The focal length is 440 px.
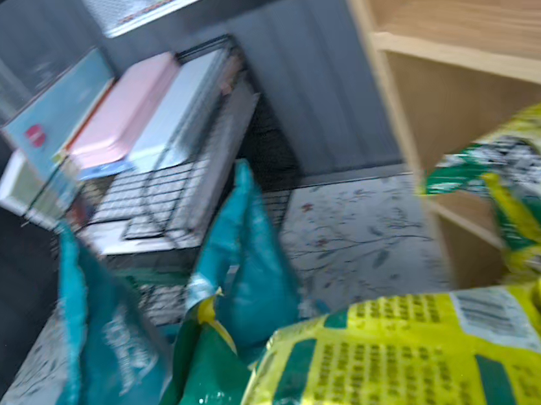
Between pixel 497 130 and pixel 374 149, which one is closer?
pixel 497 130

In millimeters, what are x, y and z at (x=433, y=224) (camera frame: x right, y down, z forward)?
(137, 18, 385)

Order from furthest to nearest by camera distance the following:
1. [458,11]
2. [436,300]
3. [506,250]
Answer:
[506,250] → [458,11] → [436,300]

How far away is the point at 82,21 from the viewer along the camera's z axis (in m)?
0.643

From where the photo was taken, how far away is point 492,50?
0.697ft

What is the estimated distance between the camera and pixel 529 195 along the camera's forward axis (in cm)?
29.4

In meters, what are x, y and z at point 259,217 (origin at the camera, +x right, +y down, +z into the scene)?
(-0.010, 0.011, 0.346)

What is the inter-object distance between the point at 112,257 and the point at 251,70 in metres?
0.319

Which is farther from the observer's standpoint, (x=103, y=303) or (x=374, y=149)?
(x=374, y=149)

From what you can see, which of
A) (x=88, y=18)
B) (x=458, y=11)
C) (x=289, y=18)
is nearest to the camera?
(x=458, y=11)

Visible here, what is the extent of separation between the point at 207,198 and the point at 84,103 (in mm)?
286

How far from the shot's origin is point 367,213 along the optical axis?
24.10 inches

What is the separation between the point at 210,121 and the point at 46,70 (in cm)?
38.4

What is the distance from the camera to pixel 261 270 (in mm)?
332

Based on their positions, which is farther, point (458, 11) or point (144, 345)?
point (144, 345)

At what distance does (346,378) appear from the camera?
90 mm

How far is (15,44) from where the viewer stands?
2.359 ft

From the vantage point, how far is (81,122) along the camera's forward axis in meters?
0.647

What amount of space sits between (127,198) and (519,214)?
1.418 ft

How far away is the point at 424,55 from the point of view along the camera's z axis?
250 mm

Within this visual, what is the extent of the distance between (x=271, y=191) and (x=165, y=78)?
0.246m

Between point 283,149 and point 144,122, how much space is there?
24.3cm

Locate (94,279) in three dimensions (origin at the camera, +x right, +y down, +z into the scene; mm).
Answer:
(-150, 61, 358)
